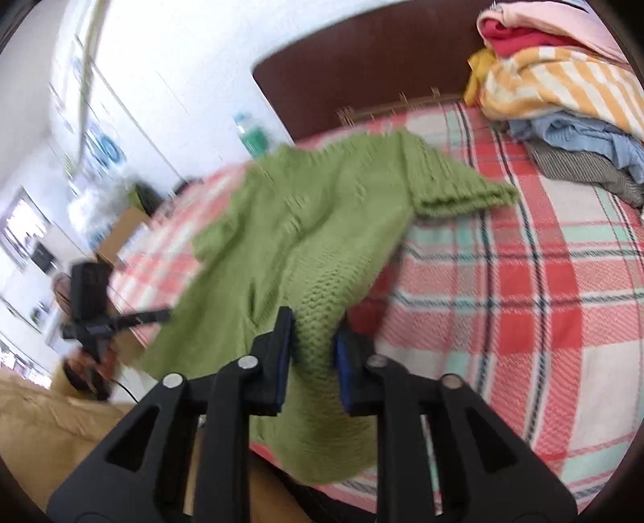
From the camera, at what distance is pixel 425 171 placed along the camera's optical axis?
23.5cm

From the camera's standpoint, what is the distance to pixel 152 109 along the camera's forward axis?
0.657 meters

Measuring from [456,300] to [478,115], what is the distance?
0.332 metres

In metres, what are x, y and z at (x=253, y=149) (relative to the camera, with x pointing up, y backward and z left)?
(0.295, -0.638, 0.167)

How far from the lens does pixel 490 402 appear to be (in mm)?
112

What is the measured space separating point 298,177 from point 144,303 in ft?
1.486

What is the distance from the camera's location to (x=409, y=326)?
0.184m

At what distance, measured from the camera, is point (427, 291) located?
19.4 cm

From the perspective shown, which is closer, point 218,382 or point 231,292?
point 218,382

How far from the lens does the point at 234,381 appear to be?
67mm

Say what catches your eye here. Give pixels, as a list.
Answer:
- bed [542,305]

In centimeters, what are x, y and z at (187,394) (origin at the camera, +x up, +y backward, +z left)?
(-4.5, -6.3, 4.1)

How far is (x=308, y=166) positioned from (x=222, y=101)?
0.426 metres

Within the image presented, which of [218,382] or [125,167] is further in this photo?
[125,167]

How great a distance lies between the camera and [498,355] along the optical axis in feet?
0.426

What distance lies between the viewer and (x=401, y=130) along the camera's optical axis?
28.7 cm

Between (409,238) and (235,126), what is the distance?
2.097 feet

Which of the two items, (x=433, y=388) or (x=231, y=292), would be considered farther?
(x=231, y=292)
